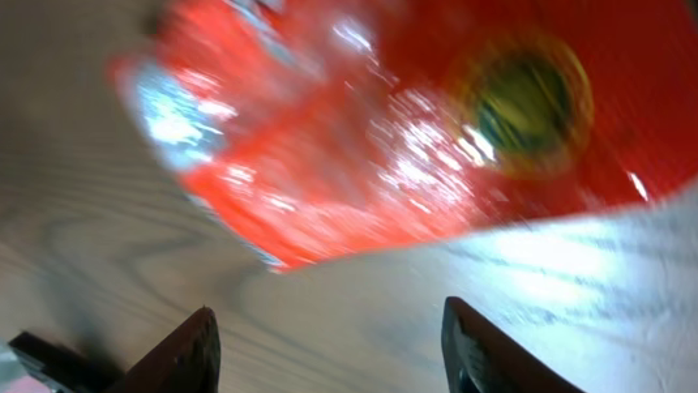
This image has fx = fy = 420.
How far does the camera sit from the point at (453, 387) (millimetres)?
approx. 92 millimetres
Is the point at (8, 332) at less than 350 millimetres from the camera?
no
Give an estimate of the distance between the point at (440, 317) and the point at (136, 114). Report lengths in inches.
approx. 6.4 inches
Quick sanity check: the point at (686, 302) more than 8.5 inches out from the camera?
no
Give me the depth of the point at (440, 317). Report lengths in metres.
approx. 0.168 metres
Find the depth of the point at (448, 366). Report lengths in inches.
approx. 3.7 inches
